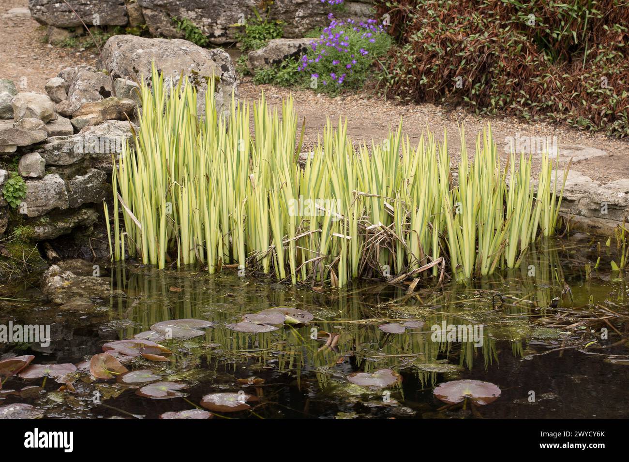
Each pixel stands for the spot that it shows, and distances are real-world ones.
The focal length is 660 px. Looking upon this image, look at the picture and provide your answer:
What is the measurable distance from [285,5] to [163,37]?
1.57 m

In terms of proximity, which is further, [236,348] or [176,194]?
[176,194]

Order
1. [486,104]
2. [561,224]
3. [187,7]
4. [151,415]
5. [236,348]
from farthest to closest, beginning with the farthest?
[187,7] > [486,104] > [561,224] > [236,348] > [151,415]

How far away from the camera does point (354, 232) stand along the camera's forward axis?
369cm

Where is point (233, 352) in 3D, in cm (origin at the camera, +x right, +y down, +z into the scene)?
(-36, 54, 290)

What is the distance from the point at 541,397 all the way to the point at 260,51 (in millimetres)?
6156

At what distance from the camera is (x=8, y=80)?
491cm

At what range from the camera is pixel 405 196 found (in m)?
3.84

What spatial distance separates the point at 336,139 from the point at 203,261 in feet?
3.62

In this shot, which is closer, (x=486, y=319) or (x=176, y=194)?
(x=486, y=319)

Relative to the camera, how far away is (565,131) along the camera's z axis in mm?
6148

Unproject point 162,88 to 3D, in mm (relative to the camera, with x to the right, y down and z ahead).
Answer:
(-1006, -946, 4359)

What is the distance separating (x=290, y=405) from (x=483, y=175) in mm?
1963

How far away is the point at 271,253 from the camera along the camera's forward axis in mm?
3818

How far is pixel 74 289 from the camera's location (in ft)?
12.0

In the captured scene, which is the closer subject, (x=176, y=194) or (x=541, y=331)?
(x=541, y=331)

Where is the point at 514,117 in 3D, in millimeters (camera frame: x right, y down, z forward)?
(1982, -1129, 6531)

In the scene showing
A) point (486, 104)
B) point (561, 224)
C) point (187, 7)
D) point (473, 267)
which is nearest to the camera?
point (473, 267)

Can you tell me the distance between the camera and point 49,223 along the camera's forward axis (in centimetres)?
414

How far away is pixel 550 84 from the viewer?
649 cm

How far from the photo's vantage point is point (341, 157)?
377cm

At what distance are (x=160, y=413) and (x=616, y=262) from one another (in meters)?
2.90

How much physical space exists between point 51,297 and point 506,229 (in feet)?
8.39
